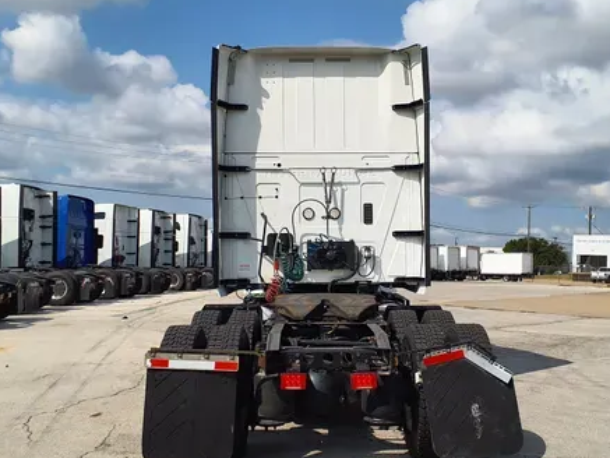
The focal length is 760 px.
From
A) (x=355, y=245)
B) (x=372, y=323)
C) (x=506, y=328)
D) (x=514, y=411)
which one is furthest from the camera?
(x=506, y=328)

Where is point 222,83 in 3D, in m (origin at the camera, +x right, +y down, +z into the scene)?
(-0.96, -1.70, 8.97)

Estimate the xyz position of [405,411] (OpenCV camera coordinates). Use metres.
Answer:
(0.84, 1.52, 6.27)

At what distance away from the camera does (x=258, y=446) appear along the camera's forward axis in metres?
6.80

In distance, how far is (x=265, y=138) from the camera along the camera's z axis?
29.8ft

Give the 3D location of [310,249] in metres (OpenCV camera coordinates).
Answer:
(0.07, 0.24, 8.88)

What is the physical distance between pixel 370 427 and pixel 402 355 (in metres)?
1.59

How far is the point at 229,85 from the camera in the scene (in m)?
9.07

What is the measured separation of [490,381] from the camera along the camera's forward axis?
5.66 meters

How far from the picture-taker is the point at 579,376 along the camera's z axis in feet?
35.3

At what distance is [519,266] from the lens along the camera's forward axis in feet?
242

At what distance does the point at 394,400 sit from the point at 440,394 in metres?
0.65

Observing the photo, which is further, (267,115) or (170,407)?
(267,115)

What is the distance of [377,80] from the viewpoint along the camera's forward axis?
29.9 feet

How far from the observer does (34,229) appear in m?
22.8

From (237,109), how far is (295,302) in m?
2.77

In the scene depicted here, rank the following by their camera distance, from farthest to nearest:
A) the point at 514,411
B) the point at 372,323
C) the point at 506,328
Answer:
the point at 506,328 → the point at 372,323 → the point at 514,411

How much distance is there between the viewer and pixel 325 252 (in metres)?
8.82

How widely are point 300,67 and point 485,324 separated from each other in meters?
12.3

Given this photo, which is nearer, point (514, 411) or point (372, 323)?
point (514, 411)

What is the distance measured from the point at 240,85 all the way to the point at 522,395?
5.08 metres

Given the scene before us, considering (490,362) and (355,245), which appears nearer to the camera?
(490,362)

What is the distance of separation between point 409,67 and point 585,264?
72.2 metres
